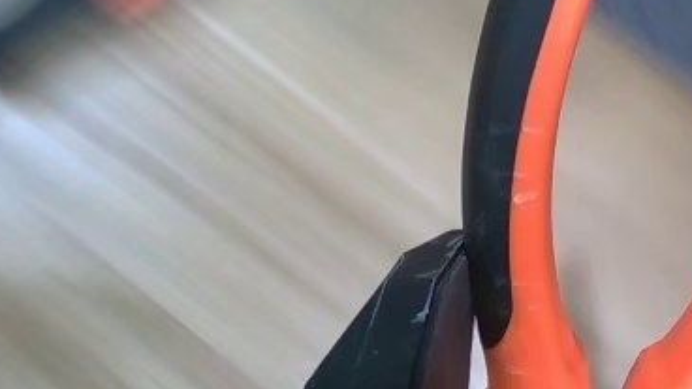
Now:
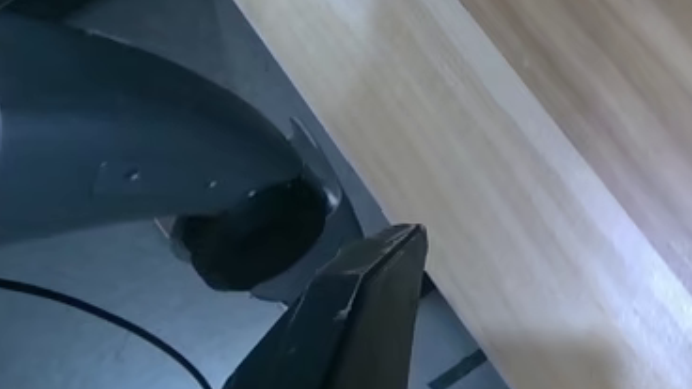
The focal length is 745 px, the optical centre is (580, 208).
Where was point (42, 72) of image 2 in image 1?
out of view
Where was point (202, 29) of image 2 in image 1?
out of view
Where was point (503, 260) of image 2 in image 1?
out of view
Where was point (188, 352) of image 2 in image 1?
out of view
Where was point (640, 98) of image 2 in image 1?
out of view
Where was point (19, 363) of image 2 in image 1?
out of view
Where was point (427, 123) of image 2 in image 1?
out of view
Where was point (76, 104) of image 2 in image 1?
out of view
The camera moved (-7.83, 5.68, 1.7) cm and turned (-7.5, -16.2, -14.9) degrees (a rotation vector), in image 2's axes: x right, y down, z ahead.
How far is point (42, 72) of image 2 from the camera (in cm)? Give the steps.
Match in image 1: out of view, so can't triangulate
Estimated depth: about 29.8 cm
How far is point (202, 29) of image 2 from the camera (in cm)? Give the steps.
Match in image 1: out of view, so can't triangulate
Estimated depth: about 85.2 cm
